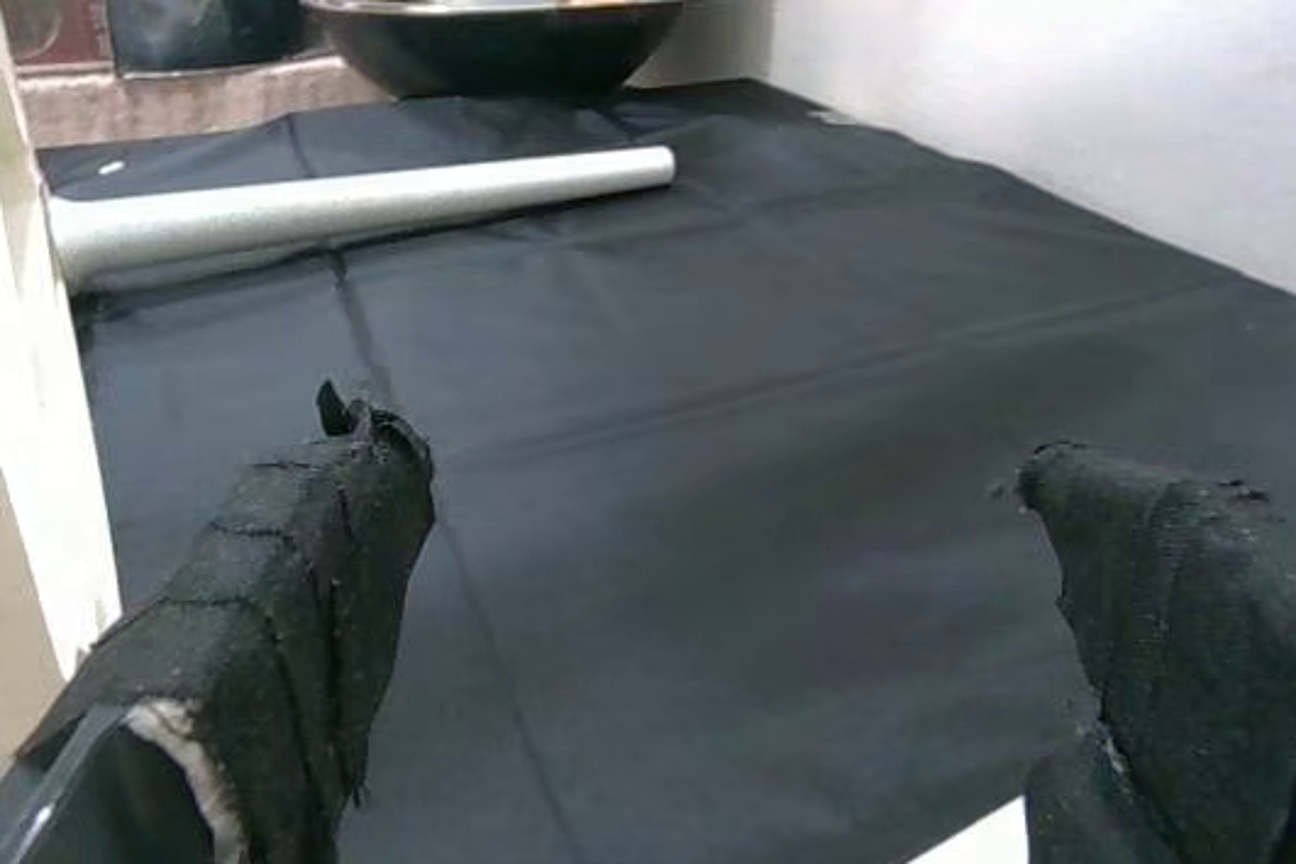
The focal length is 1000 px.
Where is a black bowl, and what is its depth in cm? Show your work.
Pixel: (416, 47)
Edges: (325, 29), (646, 59)
Size in pixels = sqrt((646 - 325)^2 + (59 - 29)^2) = 322 px
Physical size: about 28.7 cm
Depth = focal length * physical size / size in pixels = 1000 * 28.7 / 322 = 89.1 cm
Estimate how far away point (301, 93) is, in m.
1.081
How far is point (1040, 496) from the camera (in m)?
0.106
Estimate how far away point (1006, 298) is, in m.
0.508
